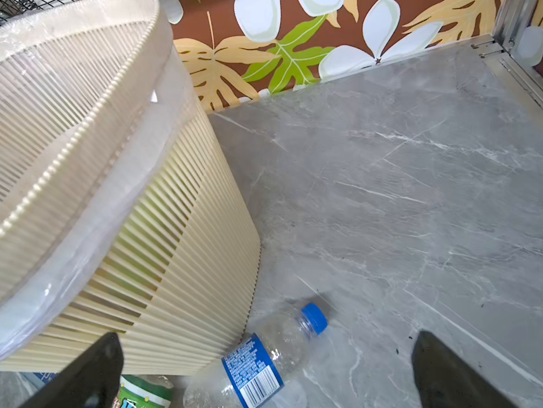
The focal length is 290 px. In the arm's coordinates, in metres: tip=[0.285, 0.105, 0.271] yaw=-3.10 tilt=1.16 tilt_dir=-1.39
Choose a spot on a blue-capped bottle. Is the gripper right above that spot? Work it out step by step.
Blue-capped bottle: pixel (231, 387)
Going straight down, the gripper lands at: (339, 401)
Offset right in the image ~ -0.095 m
Offset up in the image ~ 0.009 m
Image right, in the arm's axes = (cos(yaw), sin(yaw)) = (cos(-3.10), sin(-3.10)) = (-0.999, -0.042)
Image up, in the arm's axes = (-sin(yaw), cos(yaw)) = (0.042, -0.999)
Move = offset right * image right + offset up * image up = -0.095 * (-0.999, -0.042) + 0.009 * (0.042, -0.999) = (0.095, -0.005) m
Target = tip + move = (0.285, 0.105) + (0.095, -0.005) = (0.380, 0.100) m
Distance to move = sqrt(0.095**2 + (-0.005)**2) = 0.095 m
Lined up (within 0.02 m)? 0.095 >= 0.02, so no
